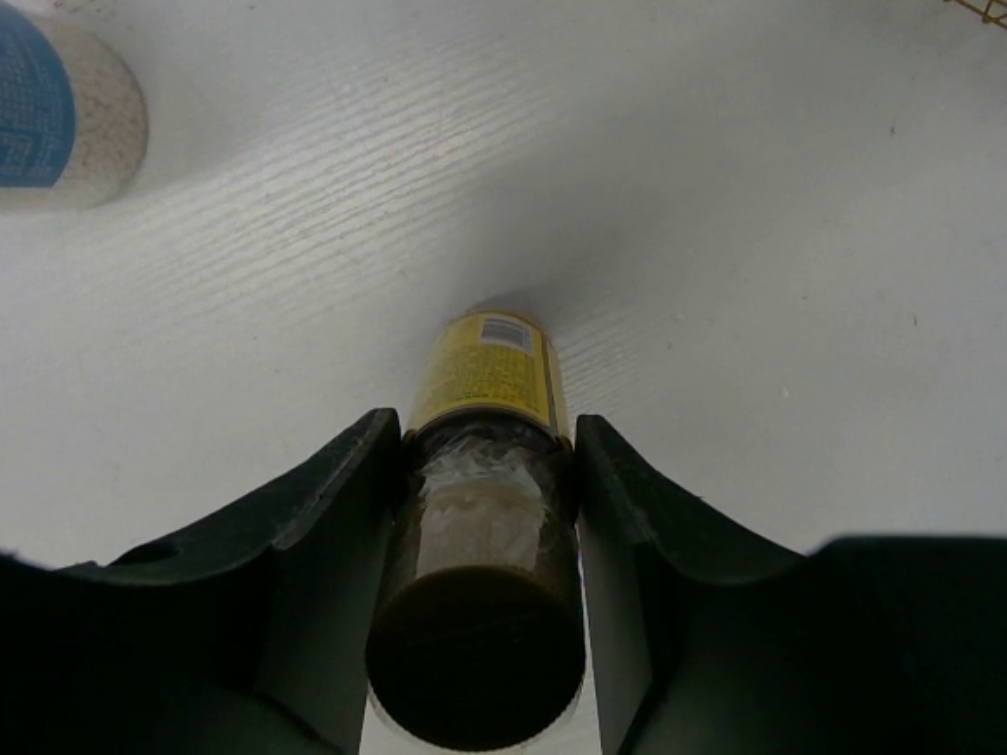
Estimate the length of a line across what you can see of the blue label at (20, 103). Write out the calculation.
Actual size ~ 4.5 cm
Opposite edges: (20, 13), (20, 186)
Apparent size = 186 - 13 = 173 px
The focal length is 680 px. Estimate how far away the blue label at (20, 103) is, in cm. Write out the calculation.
Depth = focal length * actual size / apparent size = 680 * 4.5 / 173 = 17.7 cm
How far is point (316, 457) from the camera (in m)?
0.11
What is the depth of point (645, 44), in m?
0.22
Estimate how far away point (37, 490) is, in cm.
24.8
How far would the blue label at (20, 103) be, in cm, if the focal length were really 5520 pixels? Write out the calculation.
Depth = focal length * actual size / apparent size = 5520 * 4.5 / 173 = 143.6 cm
